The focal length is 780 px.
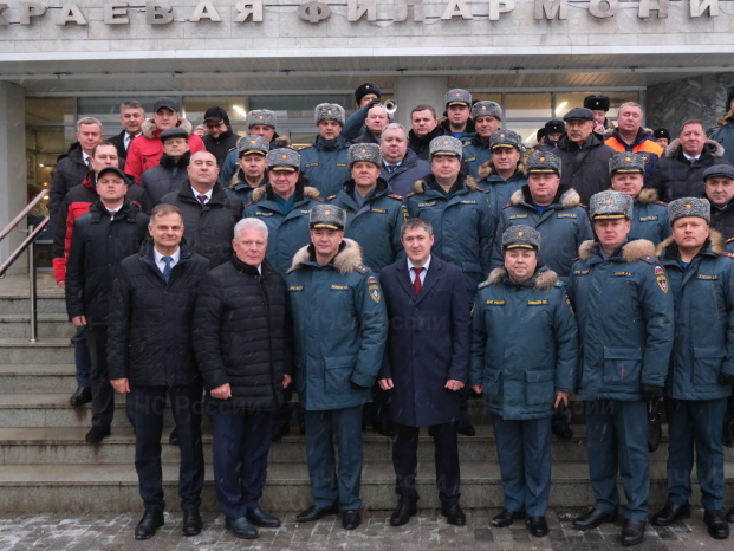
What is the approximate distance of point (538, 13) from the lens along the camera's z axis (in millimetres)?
11380

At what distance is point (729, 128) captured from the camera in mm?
7288

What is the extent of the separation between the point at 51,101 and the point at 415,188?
402 inches

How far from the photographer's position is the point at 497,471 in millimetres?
5657

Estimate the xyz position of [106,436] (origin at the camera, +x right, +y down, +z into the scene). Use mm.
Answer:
(-2032, 1264, 6161)

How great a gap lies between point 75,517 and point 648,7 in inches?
397

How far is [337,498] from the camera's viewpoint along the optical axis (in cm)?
542

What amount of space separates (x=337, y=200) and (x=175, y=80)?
26.2 feet

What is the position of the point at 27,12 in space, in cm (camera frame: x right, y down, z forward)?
(-501, -389, 1176)

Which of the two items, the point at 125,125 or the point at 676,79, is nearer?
the point at 125,125

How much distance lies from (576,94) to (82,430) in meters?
10.0

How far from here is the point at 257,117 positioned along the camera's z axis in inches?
282

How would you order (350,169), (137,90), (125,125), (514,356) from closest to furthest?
1. (514,356)
2. (350,169)
3. (125,125)
4. (137,90)

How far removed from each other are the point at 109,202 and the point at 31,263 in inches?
87.3

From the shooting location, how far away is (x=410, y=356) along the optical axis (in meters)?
5.15

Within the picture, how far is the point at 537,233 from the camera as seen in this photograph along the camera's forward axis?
5.00 m

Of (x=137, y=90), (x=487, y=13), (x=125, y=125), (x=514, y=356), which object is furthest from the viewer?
(x=137, y=90)

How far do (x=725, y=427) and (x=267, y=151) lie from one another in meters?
4.03

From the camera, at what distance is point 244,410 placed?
5.16 metres

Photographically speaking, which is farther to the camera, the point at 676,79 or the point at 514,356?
the point at 676,79

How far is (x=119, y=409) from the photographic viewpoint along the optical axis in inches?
253

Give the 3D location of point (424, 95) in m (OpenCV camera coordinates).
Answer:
(0.94, -2.91, 12.51)
